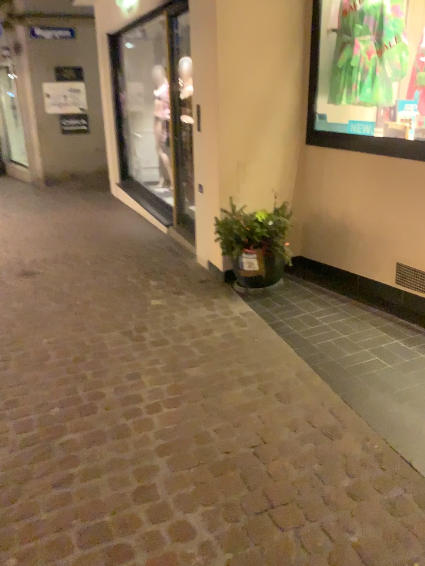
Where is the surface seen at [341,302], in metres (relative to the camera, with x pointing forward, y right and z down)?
(3.34, 0.87, 0.13)

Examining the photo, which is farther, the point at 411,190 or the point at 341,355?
the point at 411,190

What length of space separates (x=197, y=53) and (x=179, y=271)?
1.74 m

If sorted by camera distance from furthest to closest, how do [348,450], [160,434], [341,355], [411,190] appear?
[411,190], [341,355], [160,434], [348,450]

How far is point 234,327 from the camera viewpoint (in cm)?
312

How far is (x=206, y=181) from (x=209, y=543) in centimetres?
270

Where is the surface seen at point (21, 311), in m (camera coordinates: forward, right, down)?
(3.65, -1.41, 0.21)

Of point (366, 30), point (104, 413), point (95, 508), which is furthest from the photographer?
point (366, 30)

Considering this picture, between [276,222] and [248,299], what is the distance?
1.90 feet

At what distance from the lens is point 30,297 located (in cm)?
392

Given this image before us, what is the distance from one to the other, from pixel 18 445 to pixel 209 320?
145 cm

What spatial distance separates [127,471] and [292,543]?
689 millimetres

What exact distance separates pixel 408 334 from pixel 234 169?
1747mm

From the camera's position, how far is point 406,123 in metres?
3.17

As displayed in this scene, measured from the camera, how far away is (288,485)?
1.79 m

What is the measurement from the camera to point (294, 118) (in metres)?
3.70

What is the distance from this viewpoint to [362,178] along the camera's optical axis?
3271 mm

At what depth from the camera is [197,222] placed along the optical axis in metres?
3.98

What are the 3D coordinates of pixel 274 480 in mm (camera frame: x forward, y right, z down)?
(1816, 225, 720)

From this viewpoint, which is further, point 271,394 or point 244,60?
point 244,60

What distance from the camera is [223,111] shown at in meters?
3.53

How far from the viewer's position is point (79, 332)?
3190 mm
